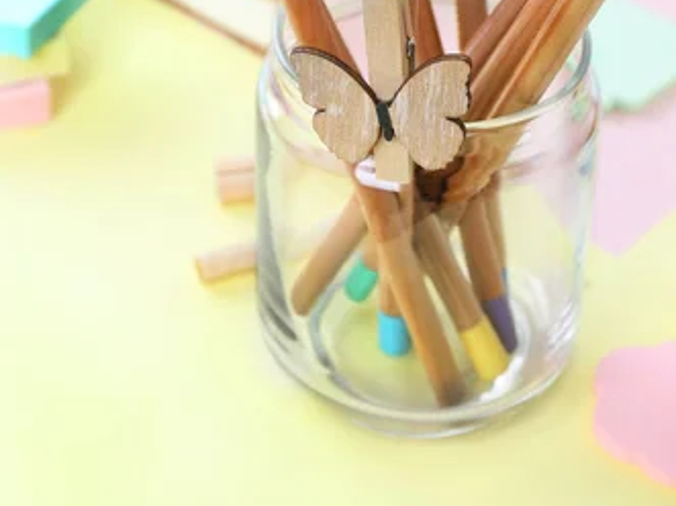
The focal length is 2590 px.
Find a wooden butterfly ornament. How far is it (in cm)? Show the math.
Position in the image: (389, 117)
Endpoints: (301, 92), (462, 117)
Apparent size = sqrt((462 - 301)^2 + (117 - 92)^2) = 163 px
Real size: about 3.4 cm
Distance = focal length * real size / apparent size = 2590 * 3.4 / 163 = 54.0 cm
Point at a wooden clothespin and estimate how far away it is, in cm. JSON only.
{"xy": [389, 62], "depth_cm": 54.0}
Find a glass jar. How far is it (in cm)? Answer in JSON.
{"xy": [333, 227], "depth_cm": 60.4}
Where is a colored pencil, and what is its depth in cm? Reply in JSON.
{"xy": [317, 33], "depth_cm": 56.5}
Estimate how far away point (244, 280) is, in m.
0.659
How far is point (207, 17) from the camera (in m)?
0.761
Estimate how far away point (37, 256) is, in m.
0.664
